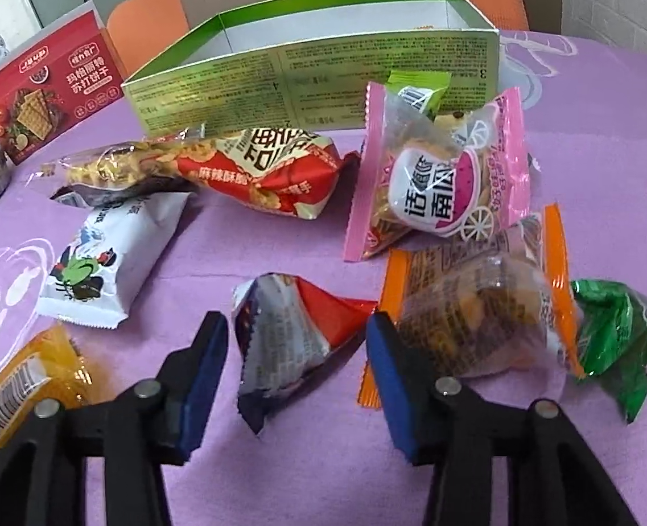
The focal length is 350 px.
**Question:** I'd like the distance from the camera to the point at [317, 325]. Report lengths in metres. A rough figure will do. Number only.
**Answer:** 0.12

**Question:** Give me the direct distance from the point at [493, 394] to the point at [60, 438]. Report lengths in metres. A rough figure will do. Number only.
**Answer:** 0.13

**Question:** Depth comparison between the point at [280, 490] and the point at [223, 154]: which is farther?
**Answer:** point at [223, 154]

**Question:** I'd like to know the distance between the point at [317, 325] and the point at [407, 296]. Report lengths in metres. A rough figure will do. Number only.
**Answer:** 0.03

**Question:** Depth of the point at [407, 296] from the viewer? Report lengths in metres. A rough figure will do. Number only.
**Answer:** 0.12

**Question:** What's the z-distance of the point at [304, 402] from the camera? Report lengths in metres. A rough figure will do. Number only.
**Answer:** 0.13

